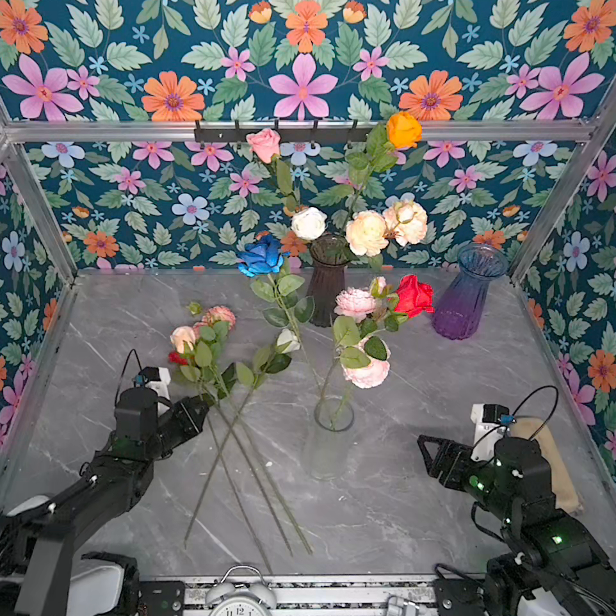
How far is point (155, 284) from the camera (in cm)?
119.9
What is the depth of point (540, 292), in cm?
117.4
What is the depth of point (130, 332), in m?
1.098
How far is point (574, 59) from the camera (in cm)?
85.5
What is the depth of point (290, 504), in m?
0.859
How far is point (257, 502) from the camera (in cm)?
85.8
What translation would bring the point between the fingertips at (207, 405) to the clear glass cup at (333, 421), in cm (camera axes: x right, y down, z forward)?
22.6, 0.6, -10.4
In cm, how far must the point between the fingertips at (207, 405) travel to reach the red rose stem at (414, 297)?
47.0
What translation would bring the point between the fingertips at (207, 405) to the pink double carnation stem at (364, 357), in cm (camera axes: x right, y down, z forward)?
24.7, -11.5, -25.6
